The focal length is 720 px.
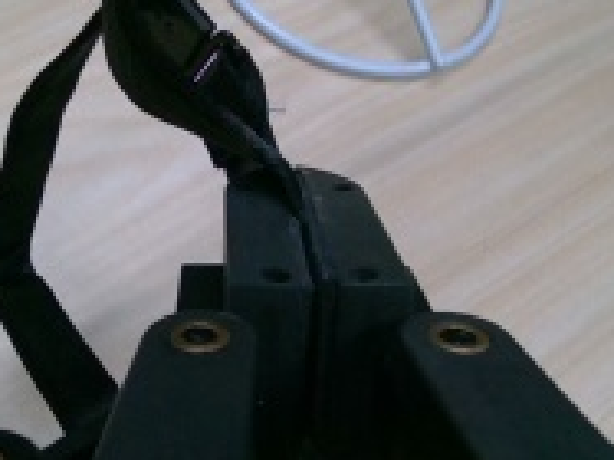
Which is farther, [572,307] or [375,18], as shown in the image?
[375,18]

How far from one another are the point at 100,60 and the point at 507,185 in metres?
0.17

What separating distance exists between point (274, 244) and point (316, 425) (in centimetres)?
2.4

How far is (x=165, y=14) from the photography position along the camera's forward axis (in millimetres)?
114

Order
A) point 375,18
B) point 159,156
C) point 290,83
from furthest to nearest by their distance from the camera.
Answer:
point 375,18 → point 290,83 → point 159,156

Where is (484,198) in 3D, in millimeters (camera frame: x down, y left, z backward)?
(-12, -67, -283)

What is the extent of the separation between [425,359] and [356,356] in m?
0.01

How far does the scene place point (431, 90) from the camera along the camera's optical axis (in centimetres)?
30.3

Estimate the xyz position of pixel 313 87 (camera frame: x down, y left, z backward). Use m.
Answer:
(-0.057, -0.002, -0.287)

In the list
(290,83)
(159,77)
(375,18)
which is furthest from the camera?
(375,18)

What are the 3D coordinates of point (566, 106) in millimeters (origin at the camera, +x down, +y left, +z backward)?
(-53, -110, -318)

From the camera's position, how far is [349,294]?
8.7 centimetres

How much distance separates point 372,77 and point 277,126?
5.1 centimetres

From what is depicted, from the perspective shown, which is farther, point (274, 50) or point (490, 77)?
point (490, 77)

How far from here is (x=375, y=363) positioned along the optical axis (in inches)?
3.44

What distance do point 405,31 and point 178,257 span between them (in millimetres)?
149

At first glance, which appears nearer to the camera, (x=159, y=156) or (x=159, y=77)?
(x=159, y=77)

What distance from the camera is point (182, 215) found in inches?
9.66

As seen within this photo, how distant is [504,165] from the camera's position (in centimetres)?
29.3

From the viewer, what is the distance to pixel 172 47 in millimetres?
116

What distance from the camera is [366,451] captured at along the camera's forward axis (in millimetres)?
89

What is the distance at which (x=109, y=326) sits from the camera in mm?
220
